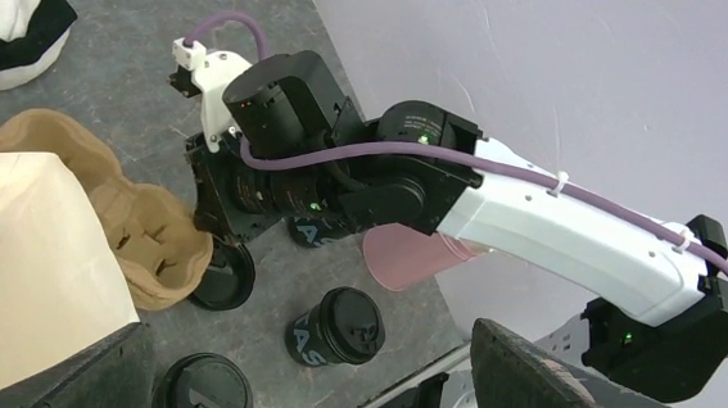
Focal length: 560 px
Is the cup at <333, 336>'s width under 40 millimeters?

nope

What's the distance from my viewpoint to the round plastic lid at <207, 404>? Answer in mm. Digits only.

478

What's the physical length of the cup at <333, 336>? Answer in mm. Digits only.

115

